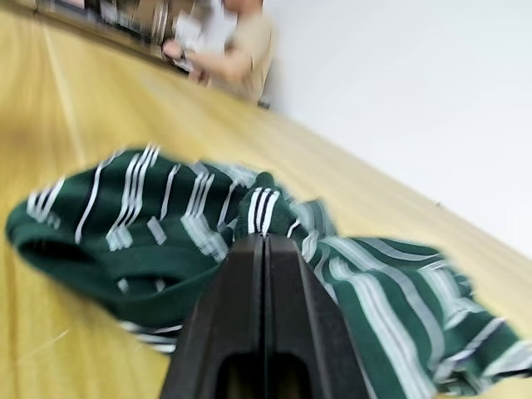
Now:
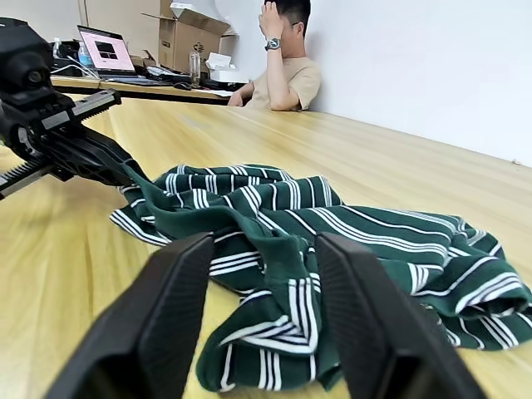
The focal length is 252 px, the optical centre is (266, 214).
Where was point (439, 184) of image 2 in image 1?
[392, 214]
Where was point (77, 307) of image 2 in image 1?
out of view
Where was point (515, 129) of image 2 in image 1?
[448, 177]
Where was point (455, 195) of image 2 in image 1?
[405, 228]
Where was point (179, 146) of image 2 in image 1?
[139, 113]
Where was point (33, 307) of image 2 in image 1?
out of view
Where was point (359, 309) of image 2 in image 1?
on the gripper
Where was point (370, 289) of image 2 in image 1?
on the gripper
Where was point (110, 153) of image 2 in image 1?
moved
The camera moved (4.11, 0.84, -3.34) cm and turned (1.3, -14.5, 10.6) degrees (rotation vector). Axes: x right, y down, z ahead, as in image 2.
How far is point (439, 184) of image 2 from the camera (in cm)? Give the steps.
Same point in image 1: (392, 214)
Lens distortion: small
Without the rotation = (392, 214) rotated by (-1.3, 14.5, -10.6) degrees = (483, 186)
Parallax in x = 483 − 439 = 44 px
Pixels from centre = 483 − 266 = 217 px
Depth = (focal length × move right − pixels from centre × move ahead) ÷ parallax = (252 × 4.11 − 217 × (-3.34)) ÷ 44 = (1035.72 − (-724.78)) ÷ 44 = 1760.5 ÷ 44 = 40.0 cm
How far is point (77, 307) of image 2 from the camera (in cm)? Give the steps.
Same point in image 1: out of view, so can't triangulate
Depth by eye ≈ 13.6 cm
